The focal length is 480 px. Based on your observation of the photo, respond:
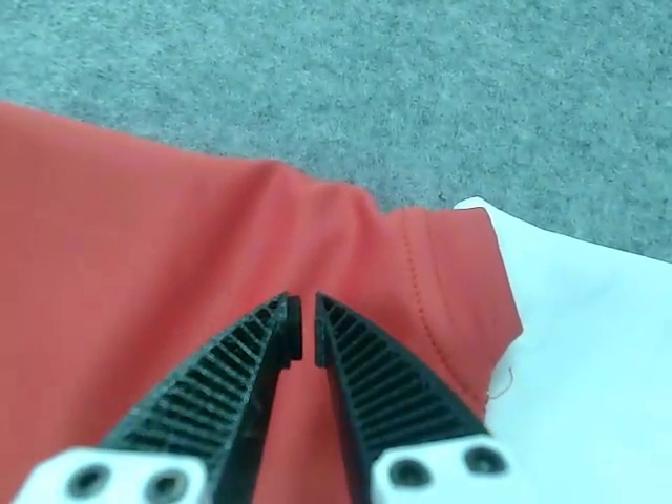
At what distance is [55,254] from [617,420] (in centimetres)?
19.6

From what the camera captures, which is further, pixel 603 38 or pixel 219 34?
pixel 603 38

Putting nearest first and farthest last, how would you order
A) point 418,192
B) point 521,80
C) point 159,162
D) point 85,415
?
point 85,415 → point 159,162 → point 418,192 → point 521,80

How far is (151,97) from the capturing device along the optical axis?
186mm

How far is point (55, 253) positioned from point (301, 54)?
12.4 cm

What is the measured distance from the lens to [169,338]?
0.151 metres

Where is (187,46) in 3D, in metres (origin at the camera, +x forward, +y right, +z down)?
(0.195, -0.058, -0.081)

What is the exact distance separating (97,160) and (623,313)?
19.4cm

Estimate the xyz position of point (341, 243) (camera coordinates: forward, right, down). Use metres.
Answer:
(0.157, 0.004, -0.001)

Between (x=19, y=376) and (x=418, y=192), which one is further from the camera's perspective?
(x=418, y=192)

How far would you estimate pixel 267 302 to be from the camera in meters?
0.128

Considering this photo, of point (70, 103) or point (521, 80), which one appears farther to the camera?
point (521, 80)

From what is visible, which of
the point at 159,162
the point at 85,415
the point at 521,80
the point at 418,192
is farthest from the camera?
the point at 521,80

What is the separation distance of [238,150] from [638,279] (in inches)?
6.21

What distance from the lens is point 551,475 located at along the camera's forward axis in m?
0.152

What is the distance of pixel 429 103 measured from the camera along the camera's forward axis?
20.9cm

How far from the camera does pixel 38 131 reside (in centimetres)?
16.6

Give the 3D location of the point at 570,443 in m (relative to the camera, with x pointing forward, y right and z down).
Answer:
(0.157, 0.079, 0.065)

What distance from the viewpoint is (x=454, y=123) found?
0.208 metres

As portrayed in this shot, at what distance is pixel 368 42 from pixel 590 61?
0.112 meters

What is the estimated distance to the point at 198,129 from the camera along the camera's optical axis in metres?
0.185

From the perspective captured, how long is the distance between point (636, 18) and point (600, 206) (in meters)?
0.116

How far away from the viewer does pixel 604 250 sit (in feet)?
0.588
